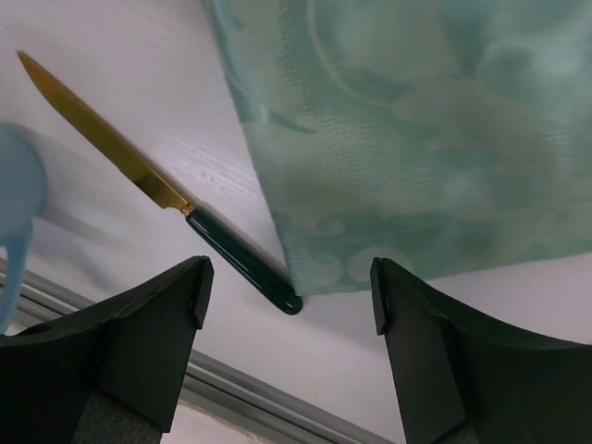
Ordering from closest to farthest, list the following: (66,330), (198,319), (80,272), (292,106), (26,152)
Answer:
(66,330) → (198,319) → (292,106) → (26,152) → (80,272)

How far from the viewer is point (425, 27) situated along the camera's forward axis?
142 millimetres

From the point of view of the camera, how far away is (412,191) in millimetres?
175

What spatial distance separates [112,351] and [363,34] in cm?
14.1

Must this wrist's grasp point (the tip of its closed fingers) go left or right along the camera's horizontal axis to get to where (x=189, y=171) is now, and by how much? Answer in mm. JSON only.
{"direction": "left", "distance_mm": 55}

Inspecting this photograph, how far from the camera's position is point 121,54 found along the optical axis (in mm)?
174

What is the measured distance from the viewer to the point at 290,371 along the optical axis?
0.777 feet

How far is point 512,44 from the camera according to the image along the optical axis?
0.140m

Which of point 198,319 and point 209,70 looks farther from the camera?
point 209,70

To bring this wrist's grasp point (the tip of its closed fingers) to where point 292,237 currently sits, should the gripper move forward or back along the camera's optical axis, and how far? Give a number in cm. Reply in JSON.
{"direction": "forward", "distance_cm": 4.8}

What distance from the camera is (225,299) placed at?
223mm

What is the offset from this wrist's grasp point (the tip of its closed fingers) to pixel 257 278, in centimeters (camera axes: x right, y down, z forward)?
(-2.0, 1.4, 5.4)

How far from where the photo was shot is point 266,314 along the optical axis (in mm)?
222

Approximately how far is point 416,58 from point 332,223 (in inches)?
3.37

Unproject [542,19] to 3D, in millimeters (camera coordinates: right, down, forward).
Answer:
(90, -76, 136)

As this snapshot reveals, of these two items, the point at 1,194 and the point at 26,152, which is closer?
the point at 1,194

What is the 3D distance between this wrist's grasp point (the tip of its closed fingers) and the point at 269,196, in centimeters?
5.3

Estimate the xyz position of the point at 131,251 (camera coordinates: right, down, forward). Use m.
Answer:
(-0.106, 0.019, 0.221)

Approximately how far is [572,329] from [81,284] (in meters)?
0.295

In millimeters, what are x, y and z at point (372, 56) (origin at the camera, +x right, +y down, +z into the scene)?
(28, -67, 149)

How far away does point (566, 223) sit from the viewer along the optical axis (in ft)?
0.553

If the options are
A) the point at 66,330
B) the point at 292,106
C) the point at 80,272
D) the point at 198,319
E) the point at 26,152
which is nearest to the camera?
the point at 66,330

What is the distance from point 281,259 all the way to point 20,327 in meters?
0.214

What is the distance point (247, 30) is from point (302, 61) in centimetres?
2.8

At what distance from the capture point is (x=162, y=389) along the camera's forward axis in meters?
0.107

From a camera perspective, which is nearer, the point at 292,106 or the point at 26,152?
the point at 292,106

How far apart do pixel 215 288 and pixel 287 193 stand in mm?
78
